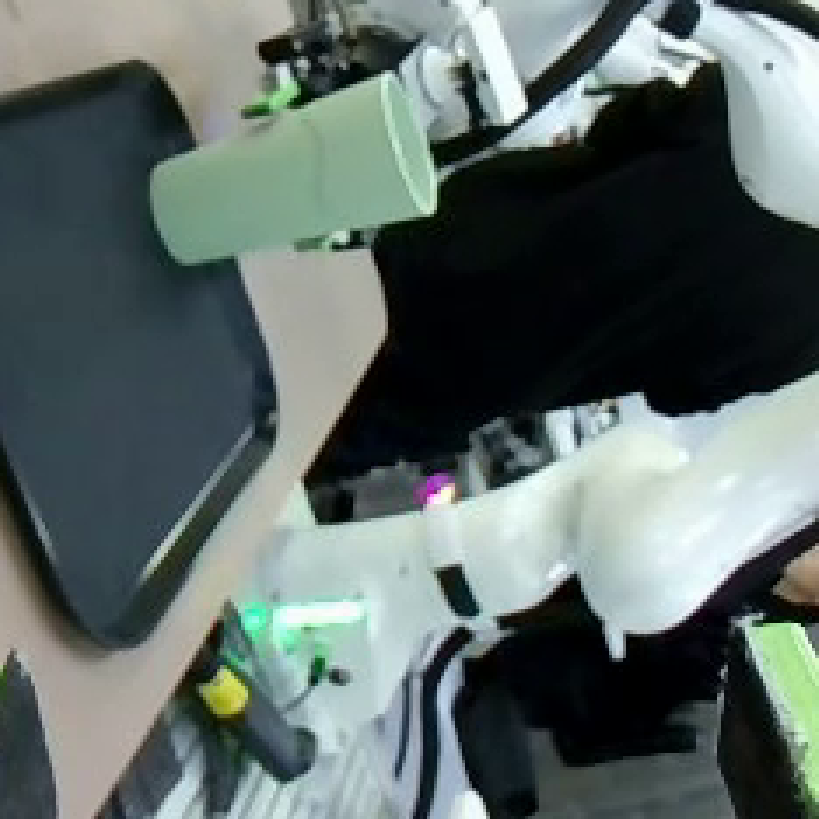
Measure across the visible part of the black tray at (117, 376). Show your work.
Real size ≈ 26.3 cm
Edge pixels: (19, 95), (185, 575)
Apparent size = sqrt((185 - 19)^2 + (575 - 95)^2) = 508 px
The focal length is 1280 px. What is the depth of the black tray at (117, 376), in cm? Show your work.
Depth = focal length * real size / apparent size = 1280 * 26.3 / 508 = 66.3 cm
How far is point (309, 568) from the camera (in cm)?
111.7
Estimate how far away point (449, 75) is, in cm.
84.0
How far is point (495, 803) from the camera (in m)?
2.423
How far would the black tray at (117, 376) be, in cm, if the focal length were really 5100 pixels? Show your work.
Depth = focal length * real size / apparent size = 5100 * 26.3 / 508 = 264.0 cm
